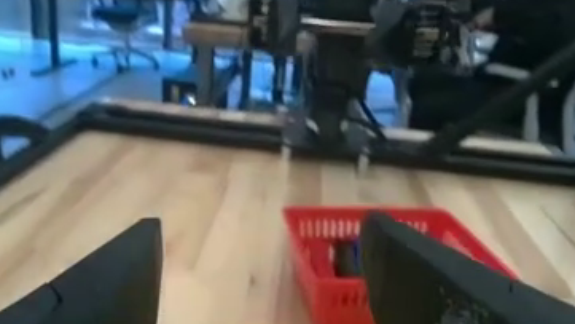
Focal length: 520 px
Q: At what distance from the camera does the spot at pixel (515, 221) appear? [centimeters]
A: 63 centimetres.
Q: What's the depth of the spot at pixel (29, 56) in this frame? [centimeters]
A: 434 centimetres.
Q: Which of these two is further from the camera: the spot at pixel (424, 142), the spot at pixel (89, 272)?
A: The spot at pixel (424, 142).
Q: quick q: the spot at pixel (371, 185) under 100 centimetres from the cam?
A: Yes.
